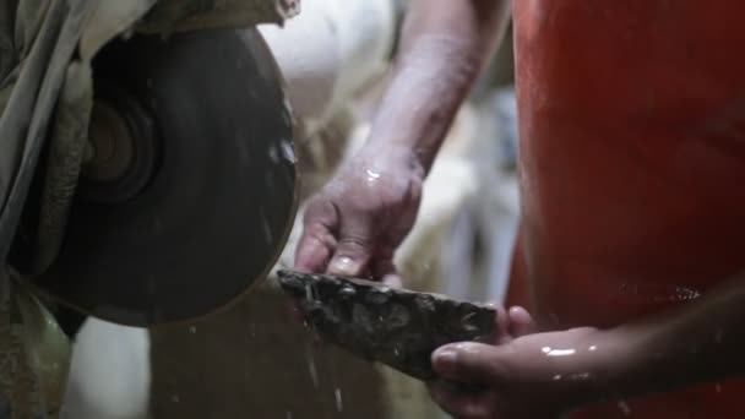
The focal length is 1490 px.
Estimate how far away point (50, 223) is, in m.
1.501
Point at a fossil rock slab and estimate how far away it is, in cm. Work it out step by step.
Location: (386, 320)
Opposite edges: (283, 288), (494, 339)
Size in pixels = √((494 − 283)² + (339 − 288)²) = 217 px
Real size ≈ 20.2 cm
Distance from the camera = focal length × real size / size in pixels = 1490 × 20.2 / 217 = 138.7 cm
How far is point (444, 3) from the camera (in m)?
1.707
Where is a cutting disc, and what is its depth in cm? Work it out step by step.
Location: (179, 179)
Opposite edges: (128, 324), (230, 32)
Size in pixels = √((230 − 128)² + (324 − 32)²) = 309 px
Real size ≈ 30.7 cm
Distance from the camera = focal length × real size / size in pixels = 1490 × 30.7 / 309 = 148.0 cm
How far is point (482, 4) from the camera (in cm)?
169.9
